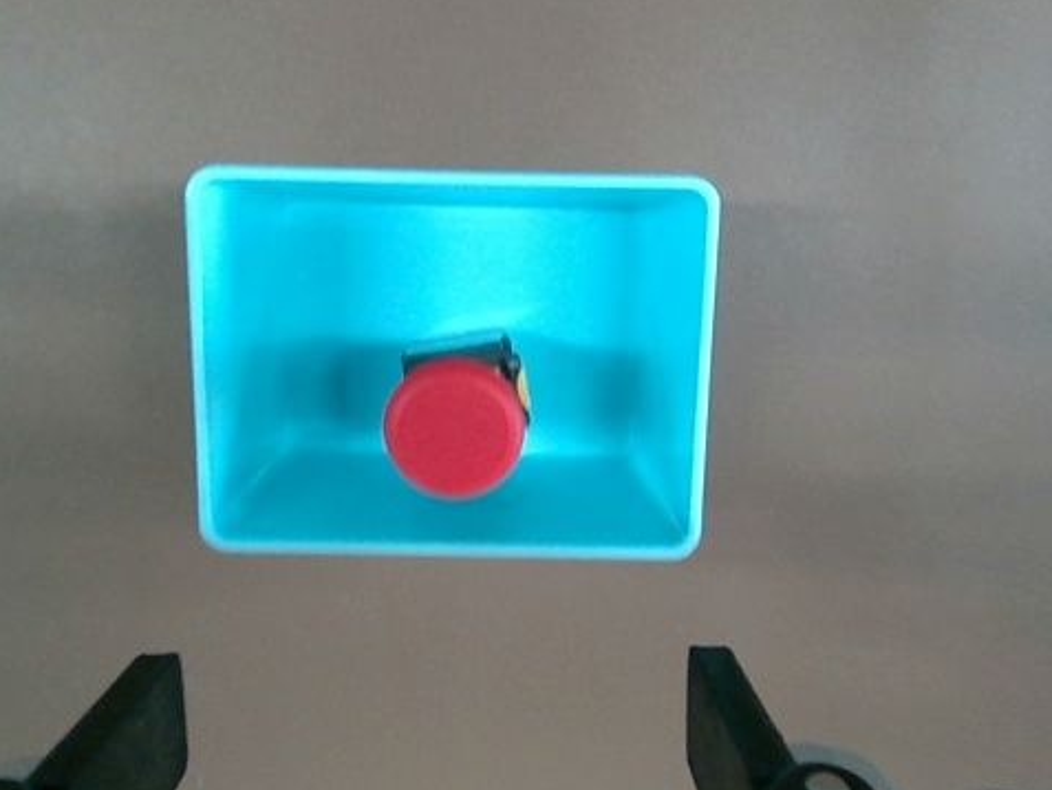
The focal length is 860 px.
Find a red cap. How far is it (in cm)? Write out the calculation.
Position in the image: (455, 431)
Endpoints: (405, 377), (505, 477)
Apparent span = sqrt((505 - 405)^2 + (477 - 377)^2) = 141 px
True span ≈ 3.8 cm
Depth = focal length * true span / apparent span = 860 * 3.8 / 141 = 23.2 cm
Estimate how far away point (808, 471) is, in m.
0.316
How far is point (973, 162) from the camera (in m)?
0.297
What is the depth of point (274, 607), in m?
0.323
